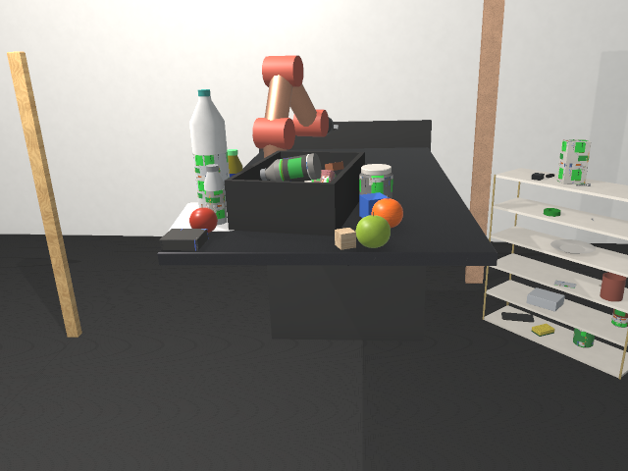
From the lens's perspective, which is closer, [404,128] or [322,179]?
[322,179]

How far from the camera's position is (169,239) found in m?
1.127

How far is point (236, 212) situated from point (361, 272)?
126.5 centimetres

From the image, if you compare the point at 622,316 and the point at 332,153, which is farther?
the point at 622,316

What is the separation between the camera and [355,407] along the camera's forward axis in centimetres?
205.5

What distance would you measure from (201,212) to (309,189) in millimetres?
254

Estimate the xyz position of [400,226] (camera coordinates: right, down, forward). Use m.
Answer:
(0.204, -0.022, 1.239)

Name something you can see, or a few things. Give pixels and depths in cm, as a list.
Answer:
- bottle [293,169]: 128.0 cm
- jar [376,180]: 133.6 cm

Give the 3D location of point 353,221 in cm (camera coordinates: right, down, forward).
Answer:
(9.7, -3.5, 128.6)

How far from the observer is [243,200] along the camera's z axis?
121.8 cm

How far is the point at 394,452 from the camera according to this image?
181.8 centimetres

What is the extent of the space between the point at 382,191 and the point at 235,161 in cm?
40.2

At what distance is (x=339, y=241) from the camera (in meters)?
1.109

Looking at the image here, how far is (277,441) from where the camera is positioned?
1.896 meters

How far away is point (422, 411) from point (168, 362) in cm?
115.0

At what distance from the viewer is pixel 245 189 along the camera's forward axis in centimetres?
120.7

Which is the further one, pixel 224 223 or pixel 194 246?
pixel 224 223

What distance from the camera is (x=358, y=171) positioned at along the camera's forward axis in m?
1.415
